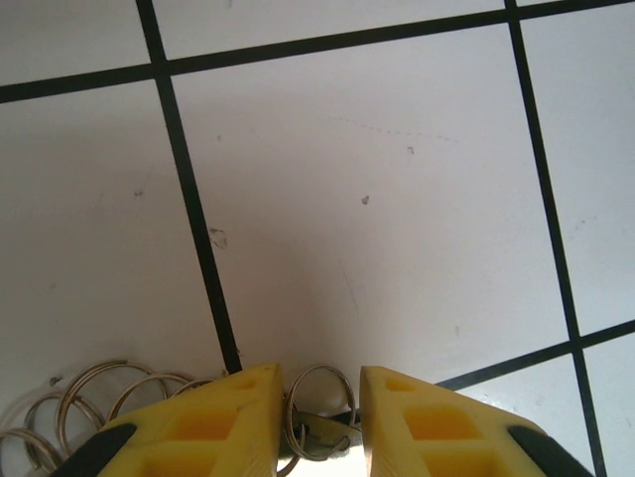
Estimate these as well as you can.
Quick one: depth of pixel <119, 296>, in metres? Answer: Estimated at 0.097 m.
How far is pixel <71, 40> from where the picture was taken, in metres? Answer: Somewhere near 0.094 m.
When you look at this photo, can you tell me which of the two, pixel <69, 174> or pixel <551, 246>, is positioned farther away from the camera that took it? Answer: Pixel <551, 246> is deeper.
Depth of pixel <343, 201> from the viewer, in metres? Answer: Roughly 0.106 m from the viewpoint.
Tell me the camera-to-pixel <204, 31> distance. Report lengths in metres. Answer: Roughly 0.099 m from the viewpoint.
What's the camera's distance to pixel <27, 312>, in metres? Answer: 0.093 m.
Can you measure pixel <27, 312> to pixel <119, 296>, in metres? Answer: It's about 0.021 m.
